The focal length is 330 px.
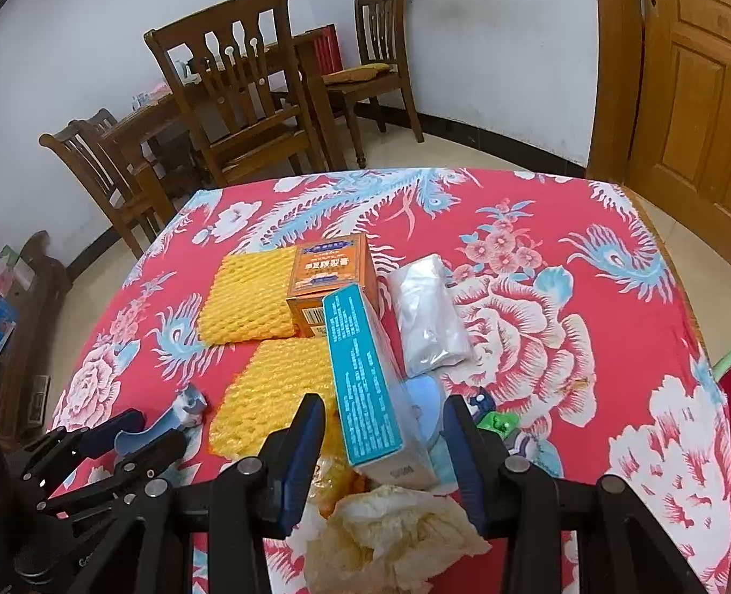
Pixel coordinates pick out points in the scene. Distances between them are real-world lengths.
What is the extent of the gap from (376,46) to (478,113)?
2.202 feet

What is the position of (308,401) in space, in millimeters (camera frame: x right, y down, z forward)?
(-20, 36, 109)

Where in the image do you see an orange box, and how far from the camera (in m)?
(333, 280), 0.175 m

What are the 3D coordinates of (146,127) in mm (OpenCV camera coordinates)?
(-718, -563, 797)

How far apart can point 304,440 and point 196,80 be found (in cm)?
106.7

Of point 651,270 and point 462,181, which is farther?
point 462,181

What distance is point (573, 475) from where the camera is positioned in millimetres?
118

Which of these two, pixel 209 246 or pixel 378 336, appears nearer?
pixel 378 336

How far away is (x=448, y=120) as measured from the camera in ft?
5.00

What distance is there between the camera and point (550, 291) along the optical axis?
193 mm

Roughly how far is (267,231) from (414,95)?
66.92 inches

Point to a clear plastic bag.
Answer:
(429, 311)

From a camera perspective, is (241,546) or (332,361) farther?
(332,361)

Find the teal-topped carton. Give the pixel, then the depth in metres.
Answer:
(371, 386), 0.116 metres

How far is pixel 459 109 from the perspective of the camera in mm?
1419

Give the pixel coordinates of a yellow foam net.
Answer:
(276, 398)

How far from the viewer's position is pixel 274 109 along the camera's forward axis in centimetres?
89.5

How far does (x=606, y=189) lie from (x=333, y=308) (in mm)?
303

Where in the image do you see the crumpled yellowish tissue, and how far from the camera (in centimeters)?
(389,548), 8.6 centimeters

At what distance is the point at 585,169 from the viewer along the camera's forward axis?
1032mm

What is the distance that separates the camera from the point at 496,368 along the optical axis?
0.17 m

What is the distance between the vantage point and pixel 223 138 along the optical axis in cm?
88.5
